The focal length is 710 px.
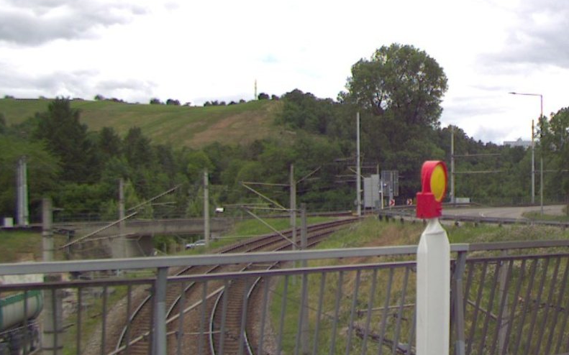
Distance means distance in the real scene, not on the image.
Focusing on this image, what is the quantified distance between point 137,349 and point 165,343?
1413mm

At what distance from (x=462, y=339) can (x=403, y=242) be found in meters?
13.9

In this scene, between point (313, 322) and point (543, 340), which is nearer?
point (543, 340)

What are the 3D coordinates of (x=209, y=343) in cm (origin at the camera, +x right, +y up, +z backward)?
(-297, -675, -3102)

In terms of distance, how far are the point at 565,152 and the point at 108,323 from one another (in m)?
38.4

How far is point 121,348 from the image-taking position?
30.2 meters

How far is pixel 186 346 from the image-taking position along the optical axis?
30.4 m

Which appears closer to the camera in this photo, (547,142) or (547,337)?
(547,337)

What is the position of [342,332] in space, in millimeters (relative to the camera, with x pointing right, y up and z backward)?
(2440, -6100, -29076)

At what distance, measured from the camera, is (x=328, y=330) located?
30.1 m

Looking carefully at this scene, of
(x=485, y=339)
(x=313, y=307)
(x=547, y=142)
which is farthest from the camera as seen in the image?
(x=547, y=142)

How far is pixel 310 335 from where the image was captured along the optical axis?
30.7 meters

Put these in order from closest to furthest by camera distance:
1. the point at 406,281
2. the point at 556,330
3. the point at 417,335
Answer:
the point at 556,330
the point at 417,335
the point at 406,281

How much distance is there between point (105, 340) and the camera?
31.0 m

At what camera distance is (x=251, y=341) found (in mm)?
31543

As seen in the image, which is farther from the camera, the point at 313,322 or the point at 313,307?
the point at 313,307

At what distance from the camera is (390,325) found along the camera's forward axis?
2804cm

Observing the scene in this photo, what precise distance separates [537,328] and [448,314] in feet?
14.8

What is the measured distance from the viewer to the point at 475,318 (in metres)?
24.2

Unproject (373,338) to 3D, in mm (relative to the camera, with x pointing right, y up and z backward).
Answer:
(3533, -6033, -27495)

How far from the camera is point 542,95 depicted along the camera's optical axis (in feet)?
209

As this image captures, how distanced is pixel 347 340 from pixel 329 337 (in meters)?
1.45

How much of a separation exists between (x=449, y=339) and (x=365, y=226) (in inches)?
985
